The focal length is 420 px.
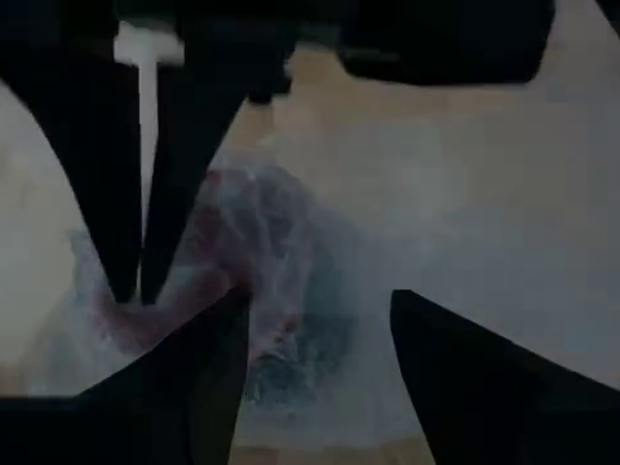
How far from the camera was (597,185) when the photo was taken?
256 millimetres

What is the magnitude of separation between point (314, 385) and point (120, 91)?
178mm

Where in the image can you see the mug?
[240, 246]

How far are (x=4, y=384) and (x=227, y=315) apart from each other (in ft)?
0.876

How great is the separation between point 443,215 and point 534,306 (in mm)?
71

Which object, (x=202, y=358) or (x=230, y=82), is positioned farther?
(x=230, y=82)

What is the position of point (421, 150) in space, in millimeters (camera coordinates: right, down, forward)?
(75, -56, 291)

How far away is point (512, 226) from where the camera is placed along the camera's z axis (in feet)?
0.830

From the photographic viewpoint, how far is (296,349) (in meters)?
0.238

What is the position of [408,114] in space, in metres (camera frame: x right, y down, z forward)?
(0.071, -0.085, 0.309)

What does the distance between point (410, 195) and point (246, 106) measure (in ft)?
0.522

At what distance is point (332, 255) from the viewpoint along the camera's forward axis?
26.5cm

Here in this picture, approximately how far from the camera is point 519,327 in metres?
0.225

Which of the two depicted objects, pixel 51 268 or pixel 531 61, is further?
pixel 51 268

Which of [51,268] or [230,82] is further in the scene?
[51,268]

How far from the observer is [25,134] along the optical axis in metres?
0.384

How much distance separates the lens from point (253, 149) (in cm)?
32.1

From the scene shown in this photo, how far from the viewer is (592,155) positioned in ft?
0.873
